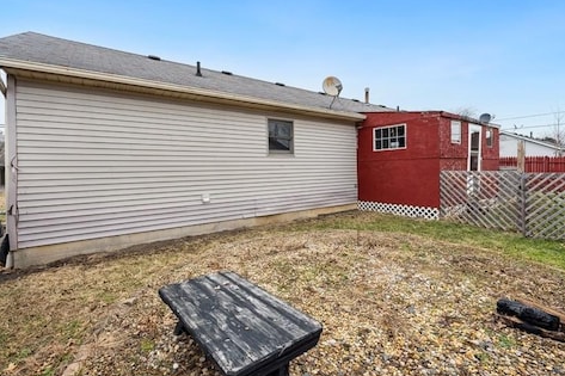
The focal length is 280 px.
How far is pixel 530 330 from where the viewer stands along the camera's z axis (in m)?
2.71

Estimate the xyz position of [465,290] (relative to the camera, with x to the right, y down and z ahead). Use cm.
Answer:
(221, 123, 354)

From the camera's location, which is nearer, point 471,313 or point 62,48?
point 471,313

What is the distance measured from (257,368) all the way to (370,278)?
2685mm

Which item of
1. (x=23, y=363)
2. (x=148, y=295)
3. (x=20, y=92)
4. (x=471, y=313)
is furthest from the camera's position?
(x=20, y=92)

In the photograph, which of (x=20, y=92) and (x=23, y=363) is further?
(x=20, y=92)

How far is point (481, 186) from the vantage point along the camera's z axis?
787 cm

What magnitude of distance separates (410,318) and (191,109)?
5.89 meters

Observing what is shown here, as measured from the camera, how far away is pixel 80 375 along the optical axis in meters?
2.23

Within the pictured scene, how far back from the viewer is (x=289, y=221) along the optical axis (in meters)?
8.57

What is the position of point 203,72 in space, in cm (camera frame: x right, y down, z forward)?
(-261, -386, 891)

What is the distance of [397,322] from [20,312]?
4.21 m

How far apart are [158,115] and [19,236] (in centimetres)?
328

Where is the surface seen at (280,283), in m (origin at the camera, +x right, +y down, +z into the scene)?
(-0.03, 1.23, 3.75)

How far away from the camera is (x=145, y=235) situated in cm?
617

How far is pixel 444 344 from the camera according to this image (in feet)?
8.27

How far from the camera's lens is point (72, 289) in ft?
12.9

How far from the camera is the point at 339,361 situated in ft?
7.46

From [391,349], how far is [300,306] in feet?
3.29

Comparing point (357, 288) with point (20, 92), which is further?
point (20, 92)

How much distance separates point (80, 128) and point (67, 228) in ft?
6.25

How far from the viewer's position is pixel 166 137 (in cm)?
620

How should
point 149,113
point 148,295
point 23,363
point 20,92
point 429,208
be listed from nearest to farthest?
point 23,363, point 148,295, point 20,92, point 149,113, point 429,208
